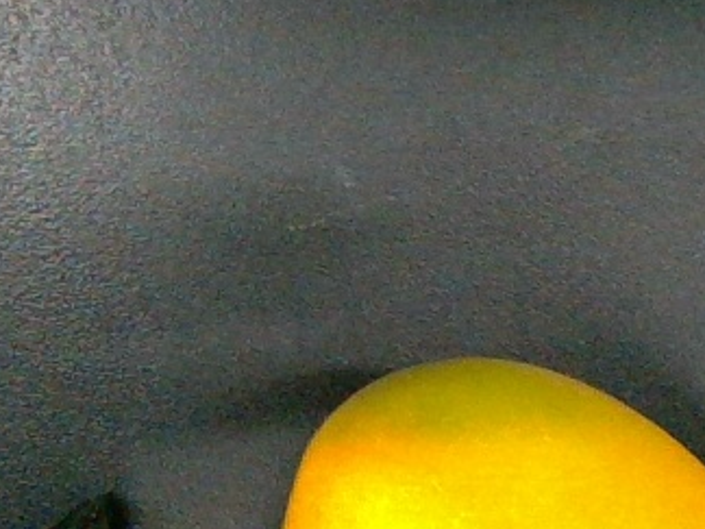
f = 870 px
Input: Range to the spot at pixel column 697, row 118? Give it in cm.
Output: 10.0 cm
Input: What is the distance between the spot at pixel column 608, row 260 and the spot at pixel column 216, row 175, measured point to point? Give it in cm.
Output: 4.6 cm
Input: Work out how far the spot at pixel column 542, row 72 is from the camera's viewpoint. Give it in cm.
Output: 9.8 cm
